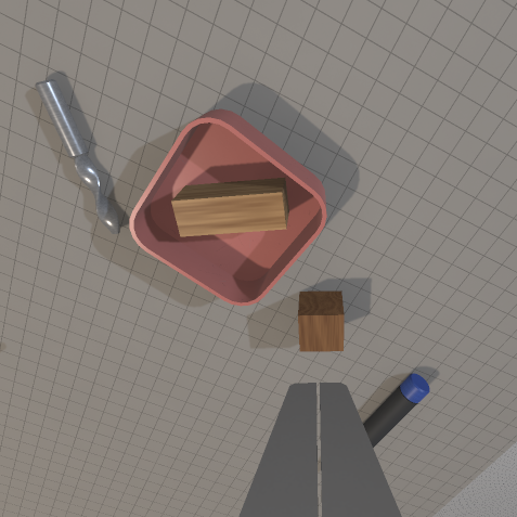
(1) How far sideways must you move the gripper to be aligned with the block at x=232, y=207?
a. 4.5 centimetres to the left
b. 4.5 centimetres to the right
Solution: a
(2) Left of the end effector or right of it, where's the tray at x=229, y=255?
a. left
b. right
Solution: a
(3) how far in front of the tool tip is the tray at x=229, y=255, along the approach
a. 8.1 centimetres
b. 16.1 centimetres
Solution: b
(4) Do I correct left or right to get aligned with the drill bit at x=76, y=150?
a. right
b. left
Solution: b
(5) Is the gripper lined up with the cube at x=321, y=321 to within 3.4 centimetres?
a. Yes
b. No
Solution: b
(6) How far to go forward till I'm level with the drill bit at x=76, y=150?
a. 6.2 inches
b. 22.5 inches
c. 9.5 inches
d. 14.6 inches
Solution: a
